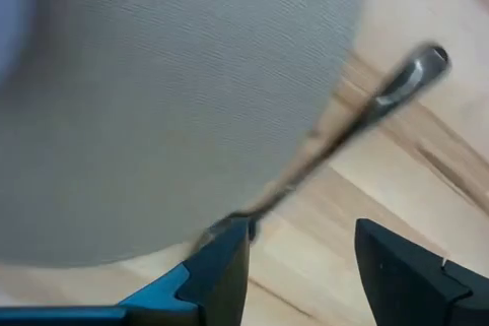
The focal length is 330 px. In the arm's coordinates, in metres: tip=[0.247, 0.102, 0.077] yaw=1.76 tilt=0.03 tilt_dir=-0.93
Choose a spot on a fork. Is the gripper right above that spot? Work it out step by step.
Fork: pixel (341, 142)
Where the gripper would land: (300, 156)
Error right in the picture ≈ 0.023 m
Error up in the picture ≈ 0.009 m
Picture right, in the arm's axes = (cos(yaw), sin(yaw)) = (cos(1.76), sin(1.76)) = (-0.188, 0.982)
Picture up, in the arm's axes = (-sin(yaw), cos(yaw)) = (-0.982, -0.188)
Move = error right * picture right + error up * picture up = 0.023 * (-0.188, 0.982) + 0.009 * (-0.982, -0.188) = (-0.013, 0.021) m
Goal = tip + move = (0.247, 0.102) + (-0.013, 0.021) = (0.234, 0.123) m
Length of the move = sqrt((-0.013)^2 + 0.021^2) = 0.025 m
Lined up (within 0.02 m)? 0.025 >= 0.02, so no
